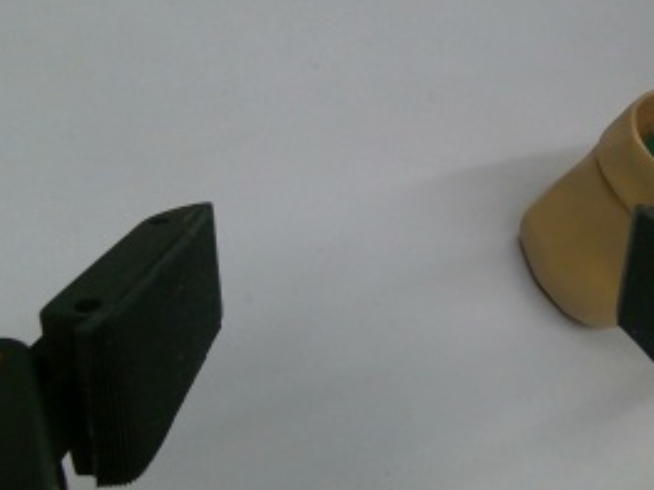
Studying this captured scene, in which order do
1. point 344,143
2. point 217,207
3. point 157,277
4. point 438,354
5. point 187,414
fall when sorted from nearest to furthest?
1. point 157,277
2. point 187,414
3. point 438,354
4. point 217,207
5. point 344,143

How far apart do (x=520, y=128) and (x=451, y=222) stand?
8.5cm

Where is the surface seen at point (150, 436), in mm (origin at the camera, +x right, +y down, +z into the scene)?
(-24, 27, 79)

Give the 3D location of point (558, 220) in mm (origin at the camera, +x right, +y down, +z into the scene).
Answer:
(95, -10, 211)

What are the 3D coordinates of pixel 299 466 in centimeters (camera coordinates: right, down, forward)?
(-0.8, 7.2, 17.9)

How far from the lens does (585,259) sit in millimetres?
202

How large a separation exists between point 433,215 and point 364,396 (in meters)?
0.09

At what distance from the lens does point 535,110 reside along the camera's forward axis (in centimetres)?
29.6

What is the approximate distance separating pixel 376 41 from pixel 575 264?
174 mm

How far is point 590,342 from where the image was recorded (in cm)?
22.1

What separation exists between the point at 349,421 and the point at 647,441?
4.71 inches

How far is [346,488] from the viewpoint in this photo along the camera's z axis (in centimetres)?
17.8

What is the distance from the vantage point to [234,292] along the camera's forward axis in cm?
20.9

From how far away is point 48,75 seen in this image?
251 mm

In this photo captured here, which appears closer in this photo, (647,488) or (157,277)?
(157,277)

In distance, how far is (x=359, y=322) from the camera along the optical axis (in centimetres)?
21.0

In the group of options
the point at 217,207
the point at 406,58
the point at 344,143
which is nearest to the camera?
the point at 217,207

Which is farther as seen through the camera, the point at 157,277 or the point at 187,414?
the point at 187,414

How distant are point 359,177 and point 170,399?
178 mm

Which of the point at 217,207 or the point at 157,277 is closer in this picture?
the point at 157,277

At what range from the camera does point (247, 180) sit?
0.781ft

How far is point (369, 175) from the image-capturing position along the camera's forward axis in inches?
9.87

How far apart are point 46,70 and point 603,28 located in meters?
0.34
